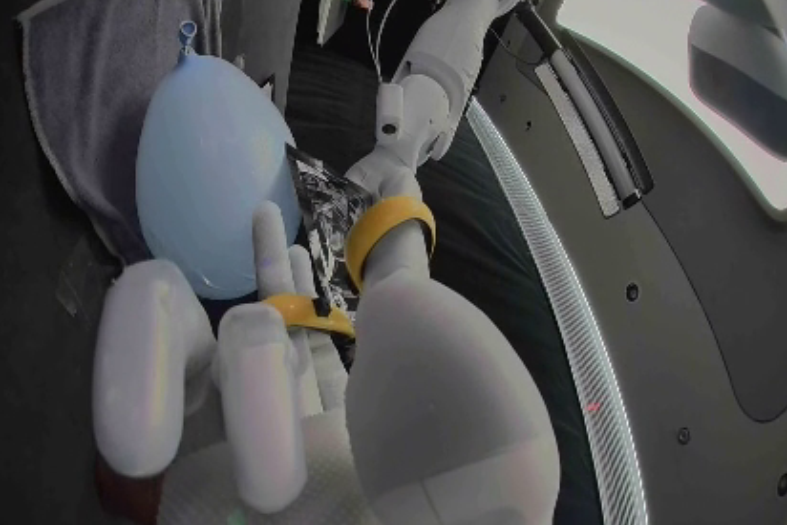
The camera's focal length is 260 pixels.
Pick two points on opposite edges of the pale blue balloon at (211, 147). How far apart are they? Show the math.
Physical size ≈ 16.8 cm
Edge pixels: (202, 56), (227, 298)
Size in pixels = √((227 - 202)² + (298 - 56)²) = 243 px
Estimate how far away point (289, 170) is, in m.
0.210
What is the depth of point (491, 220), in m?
1.626
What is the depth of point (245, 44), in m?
0.335
